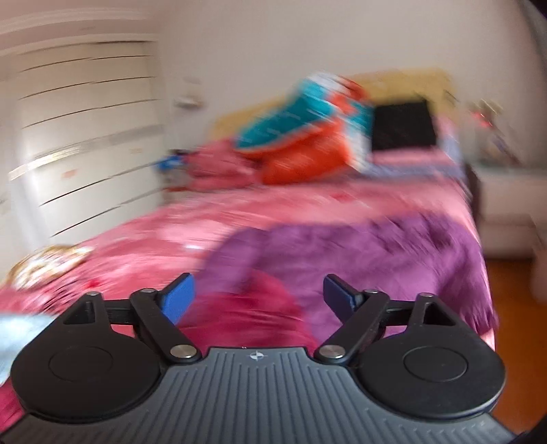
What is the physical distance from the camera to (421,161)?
0.936m

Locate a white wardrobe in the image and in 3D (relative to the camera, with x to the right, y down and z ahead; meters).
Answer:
(85,137), at (-1.654, -0.751, 1.784)

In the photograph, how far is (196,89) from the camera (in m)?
2.066

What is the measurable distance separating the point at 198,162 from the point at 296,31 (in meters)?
1.155

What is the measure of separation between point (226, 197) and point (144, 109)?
5.889 ft

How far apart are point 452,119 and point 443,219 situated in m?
1.106

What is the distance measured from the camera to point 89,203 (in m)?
1.849

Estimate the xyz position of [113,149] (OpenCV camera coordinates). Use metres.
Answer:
(-1.467, -0.668, 2.031)

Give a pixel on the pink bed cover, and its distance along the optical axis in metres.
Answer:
[212,219], 0.987 metres

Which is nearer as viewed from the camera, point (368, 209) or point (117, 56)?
point (368, 209)

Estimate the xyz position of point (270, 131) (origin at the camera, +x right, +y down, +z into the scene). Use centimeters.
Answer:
(2.0, -41.8, 115.4)

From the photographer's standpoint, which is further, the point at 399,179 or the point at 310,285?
the point at 399,179

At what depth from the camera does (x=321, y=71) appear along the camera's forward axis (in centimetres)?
142.3

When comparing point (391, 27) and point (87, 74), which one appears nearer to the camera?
point (391, 27)

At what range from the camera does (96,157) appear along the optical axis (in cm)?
189.1

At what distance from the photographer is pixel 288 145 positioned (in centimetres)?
112.6

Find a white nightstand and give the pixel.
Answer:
[513,202]

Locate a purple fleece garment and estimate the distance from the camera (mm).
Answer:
(369, 249), 380 mm

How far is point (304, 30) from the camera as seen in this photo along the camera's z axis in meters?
1.342

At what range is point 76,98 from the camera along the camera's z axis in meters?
1.643

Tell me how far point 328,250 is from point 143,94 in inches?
106.94
